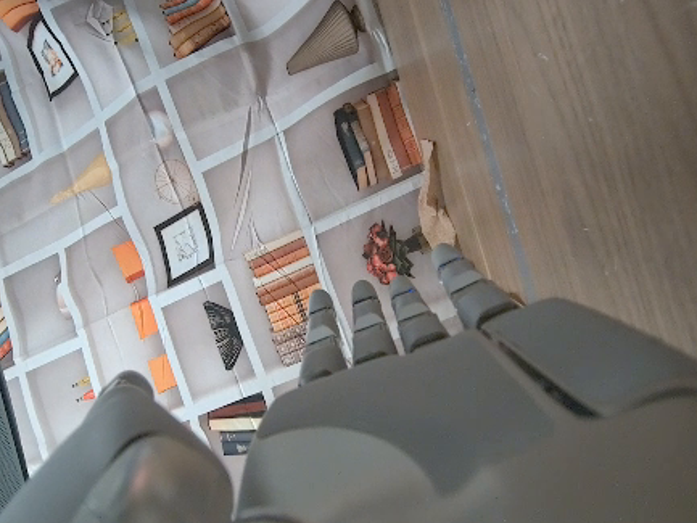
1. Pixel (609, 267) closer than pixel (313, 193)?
yes
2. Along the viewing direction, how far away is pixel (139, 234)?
59.5 centimetres
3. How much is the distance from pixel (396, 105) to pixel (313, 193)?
17.8 centimetres
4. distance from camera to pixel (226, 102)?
58.0 centimetres
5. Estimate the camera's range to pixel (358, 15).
55.5 centimetres
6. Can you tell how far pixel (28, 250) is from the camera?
62.2 centimetres
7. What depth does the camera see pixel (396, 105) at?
56.4 centimetres
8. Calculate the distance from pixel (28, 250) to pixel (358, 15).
70.3 centimetres
